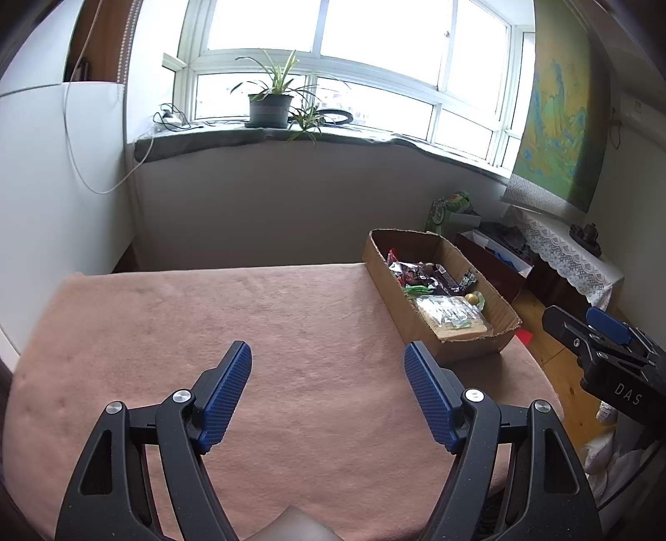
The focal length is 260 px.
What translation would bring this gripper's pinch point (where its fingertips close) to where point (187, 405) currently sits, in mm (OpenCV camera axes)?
(-46, 7, -64)

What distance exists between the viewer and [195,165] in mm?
636

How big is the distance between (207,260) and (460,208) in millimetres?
958

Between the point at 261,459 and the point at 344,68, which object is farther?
the point at 344,68

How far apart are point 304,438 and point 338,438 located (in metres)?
0.032

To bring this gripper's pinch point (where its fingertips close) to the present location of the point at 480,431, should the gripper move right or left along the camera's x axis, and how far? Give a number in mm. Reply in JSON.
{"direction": "right", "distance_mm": 45}

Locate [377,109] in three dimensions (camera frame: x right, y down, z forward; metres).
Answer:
(0.312, -1.067, 1.363)

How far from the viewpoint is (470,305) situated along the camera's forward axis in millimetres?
341

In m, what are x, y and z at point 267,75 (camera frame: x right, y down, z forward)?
(-0.345, -1.142, 1.088)

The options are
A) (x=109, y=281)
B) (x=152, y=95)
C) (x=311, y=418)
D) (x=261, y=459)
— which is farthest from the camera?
(x=152, y=95)

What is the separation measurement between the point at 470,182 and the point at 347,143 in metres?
0.590

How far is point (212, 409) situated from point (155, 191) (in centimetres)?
81.9

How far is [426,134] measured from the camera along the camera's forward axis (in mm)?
1531

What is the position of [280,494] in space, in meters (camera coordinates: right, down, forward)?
(-0.040, 0.185, 0.156)

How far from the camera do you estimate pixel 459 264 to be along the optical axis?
0.426 metres

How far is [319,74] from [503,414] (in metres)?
1.612

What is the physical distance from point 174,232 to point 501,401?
935 millimetres

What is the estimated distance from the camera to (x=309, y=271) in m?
0.428

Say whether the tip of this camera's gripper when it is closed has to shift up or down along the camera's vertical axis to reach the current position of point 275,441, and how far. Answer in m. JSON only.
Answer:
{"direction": "down", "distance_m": 0.118}

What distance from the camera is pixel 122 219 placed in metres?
0.587

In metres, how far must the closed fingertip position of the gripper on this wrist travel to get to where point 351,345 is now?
0.191

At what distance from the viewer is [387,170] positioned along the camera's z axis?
2.680ft

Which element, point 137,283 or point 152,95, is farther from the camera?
point 152,95

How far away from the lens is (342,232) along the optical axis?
0.918m

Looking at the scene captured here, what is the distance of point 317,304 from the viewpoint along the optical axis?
14.43 inches

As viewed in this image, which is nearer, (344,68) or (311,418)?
(311,418)

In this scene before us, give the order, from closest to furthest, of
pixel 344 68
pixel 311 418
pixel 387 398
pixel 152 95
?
pixel 311 418, pixel 387 398, pixel 152 95, pixel 344 68
